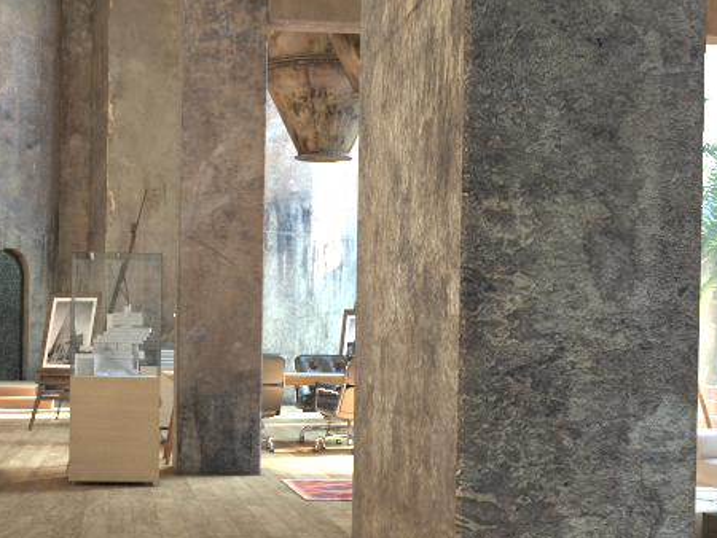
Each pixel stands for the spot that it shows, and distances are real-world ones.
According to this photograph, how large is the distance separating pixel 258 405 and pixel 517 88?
25.4 ft

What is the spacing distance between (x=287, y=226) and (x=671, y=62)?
21.4 m

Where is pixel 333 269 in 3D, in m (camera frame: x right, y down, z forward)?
(-0.45, 0.03, 24.57)

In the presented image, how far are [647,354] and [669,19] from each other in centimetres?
61

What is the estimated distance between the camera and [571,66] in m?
2.61

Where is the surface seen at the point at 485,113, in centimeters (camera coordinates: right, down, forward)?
(22, -28, 258)

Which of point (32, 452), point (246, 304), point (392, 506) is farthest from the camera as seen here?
point (32, 452)

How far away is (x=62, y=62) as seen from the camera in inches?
995

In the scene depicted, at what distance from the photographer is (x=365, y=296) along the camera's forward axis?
3.51 m

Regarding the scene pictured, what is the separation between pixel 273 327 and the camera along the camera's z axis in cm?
2375

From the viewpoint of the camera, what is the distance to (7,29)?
2378 cm

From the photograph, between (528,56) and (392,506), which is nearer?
(528,56)

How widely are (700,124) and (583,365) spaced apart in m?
0.49

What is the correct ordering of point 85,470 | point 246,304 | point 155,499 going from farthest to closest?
point 246,304
point 85,470
point 155,499

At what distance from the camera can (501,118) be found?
258cm

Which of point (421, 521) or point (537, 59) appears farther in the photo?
point (421, 521)

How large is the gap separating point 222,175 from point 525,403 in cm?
781

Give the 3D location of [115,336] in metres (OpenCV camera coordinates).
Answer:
(-4.79, 1.33, 27.29)

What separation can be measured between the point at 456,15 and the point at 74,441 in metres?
6.87

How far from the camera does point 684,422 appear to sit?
2.61 meters

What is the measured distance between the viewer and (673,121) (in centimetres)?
264

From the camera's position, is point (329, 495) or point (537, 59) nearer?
point (537, 59)

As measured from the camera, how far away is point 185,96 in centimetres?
1020
